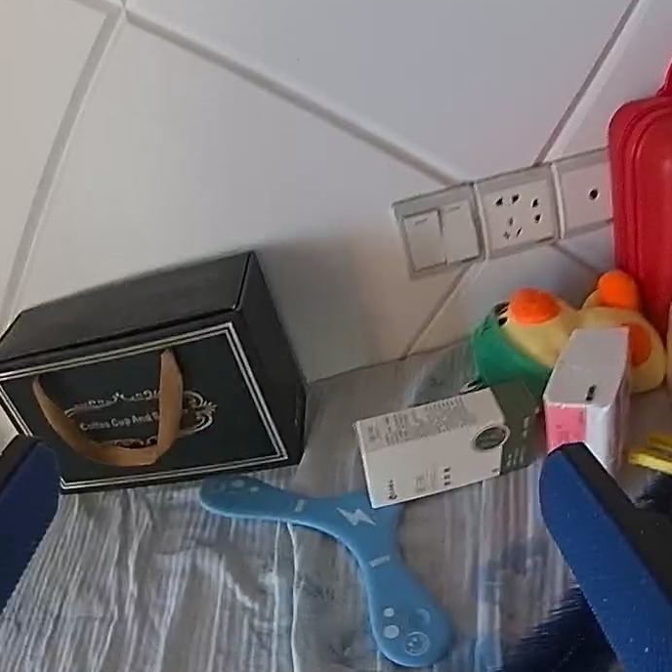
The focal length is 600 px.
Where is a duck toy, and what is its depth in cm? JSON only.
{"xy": [541, 324], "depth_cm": 47.8}
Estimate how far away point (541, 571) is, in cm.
36.4
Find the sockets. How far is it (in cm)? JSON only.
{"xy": [502, 219], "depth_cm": 56.7}
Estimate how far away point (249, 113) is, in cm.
53.2
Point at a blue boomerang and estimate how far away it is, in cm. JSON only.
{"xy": [354, 539], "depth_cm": 43.9}
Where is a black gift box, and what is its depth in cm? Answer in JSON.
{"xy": [150, 383], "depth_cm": 50.7}
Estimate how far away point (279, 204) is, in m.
0.571
